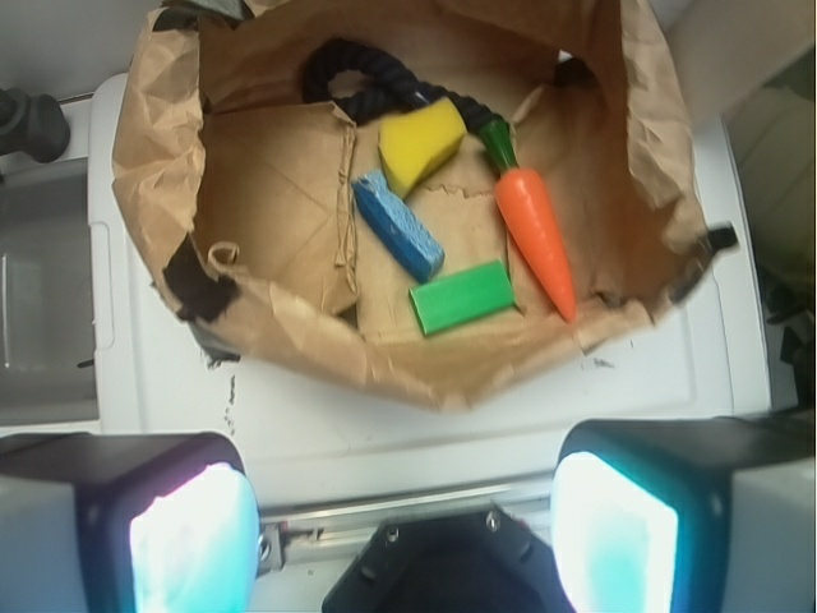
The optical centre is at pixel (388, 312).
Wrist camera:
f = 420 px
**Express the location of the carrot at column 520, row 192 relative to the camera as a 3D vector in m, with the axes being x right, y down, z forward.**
0.077, -0.071, 0.245

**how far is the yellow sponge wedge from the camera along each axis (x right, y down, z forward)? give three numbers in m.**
0.018, -0.102, 0.248

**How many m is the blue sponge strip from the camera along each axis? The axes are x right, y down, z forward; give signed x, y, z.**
0.011, -0.043, 0.246

